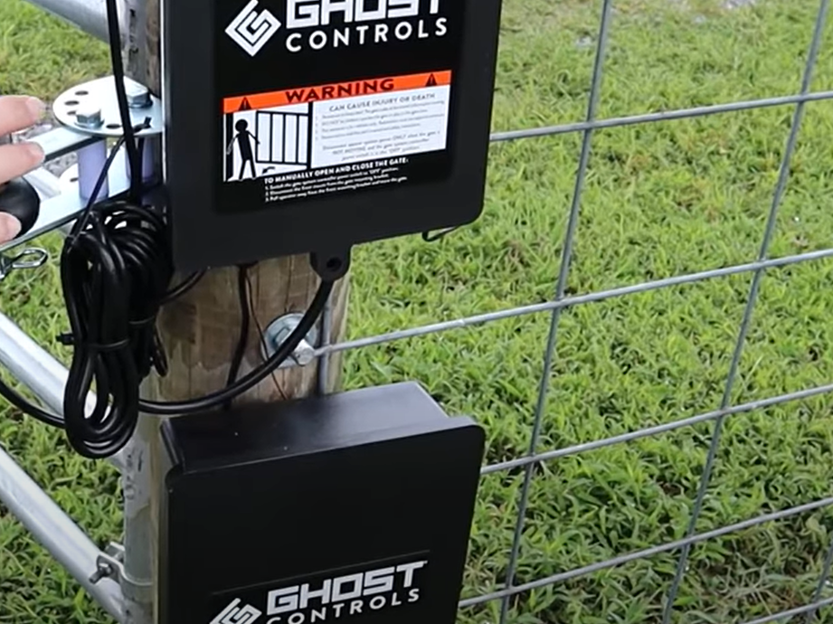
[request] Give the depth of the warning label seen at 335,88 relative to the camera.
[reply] About 4.2 ft.
